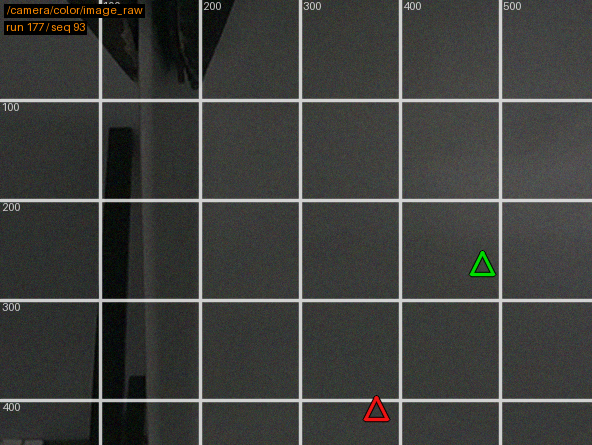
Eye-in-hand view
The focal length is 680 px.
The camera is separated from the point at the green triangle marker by 0.128 meters.
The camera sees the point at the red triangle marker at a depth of 0.142 meters.
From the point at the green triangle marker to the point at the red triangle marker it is 0.038 meters.
